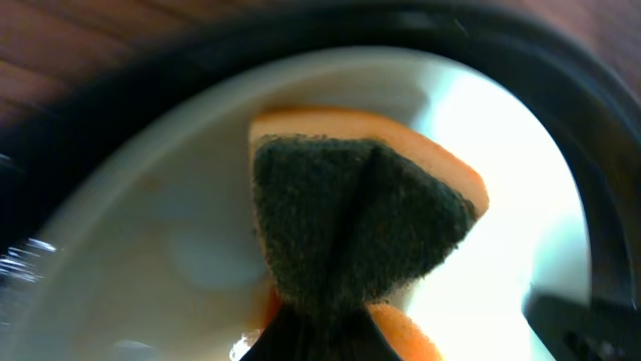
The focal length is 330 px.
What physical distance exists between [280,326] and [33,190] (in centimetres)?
6.8

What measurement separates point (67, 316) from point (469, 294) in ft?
0.455

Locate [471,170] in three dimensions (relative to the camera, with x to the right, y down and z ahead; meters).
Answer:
(0.058, -0.004, 0.126)

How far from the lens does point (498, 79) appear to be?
0.127 meters

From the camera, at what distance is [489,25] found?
0.117m

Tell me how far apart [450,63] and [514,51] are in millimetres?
31

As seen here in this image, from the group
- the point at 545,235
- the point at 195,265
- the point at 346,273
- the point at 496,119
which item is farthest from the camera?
the point at 545,235

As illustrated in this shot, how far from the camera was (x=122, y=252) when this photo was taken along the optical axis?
9.1cm

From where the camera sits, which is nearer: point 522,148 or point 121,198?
point 121,198

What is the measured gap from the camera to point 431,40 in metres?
0.110

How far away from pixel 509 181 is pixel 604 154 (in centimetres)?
7.0

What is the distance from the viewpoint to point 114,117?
0.268 feet

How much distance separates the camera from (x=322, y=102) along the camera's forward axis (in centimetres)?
9.8

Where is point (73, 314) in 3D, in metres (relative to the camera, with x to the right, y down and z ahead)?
(-0.068, 0.036, 0.088)

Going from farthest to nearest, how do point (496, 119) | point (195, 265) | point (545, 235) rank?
point (545, 235)
point (496, 119)
point (195, 265)

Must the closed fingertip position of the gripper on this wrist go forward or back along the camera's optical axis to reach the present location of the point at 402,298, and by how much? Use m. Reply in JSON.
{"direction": "forward", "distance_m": 0.027}

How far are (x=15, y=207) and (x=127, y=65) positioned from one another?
0.043 m

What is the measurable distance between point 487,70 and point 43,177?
14.4cm

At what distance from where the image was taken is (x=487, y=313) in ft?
0.455

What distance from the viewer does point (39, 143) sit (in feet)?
0.250

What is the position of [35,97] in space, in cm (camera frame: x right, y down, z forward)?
(-6.6, -1.9, 7.4)

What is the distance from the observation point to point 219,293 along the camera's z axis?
0.340 feet

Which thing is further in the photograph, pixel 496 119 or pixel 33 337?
pixel 496 119

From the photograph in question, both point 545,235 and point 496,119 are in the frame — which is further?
point 545,235

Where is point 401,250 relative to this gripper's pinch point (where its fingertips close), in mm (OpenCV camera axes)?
(18, -18, -22)

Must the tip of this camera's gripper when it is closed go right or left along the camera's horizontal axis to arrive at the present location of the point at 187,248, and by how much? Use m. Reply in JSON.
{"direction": "left", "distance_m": 0.040}

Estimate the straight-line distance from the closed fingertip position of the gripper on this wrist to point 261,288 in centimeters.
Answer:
2.1
